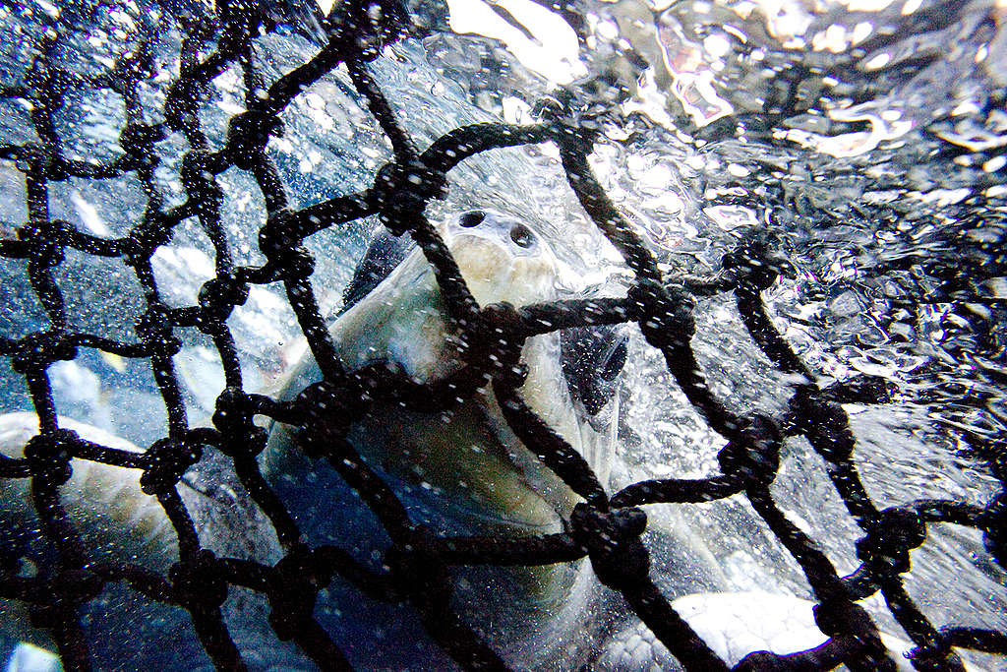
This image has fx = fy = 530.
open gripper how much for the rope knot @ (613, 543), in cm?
Around 2.2 centimeters, I'd say.
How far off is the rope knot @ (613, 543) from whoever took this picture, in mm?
I'd say 174 millimeters.
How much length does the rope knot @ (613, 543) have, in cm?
I'd guess 3.3 centimeters.
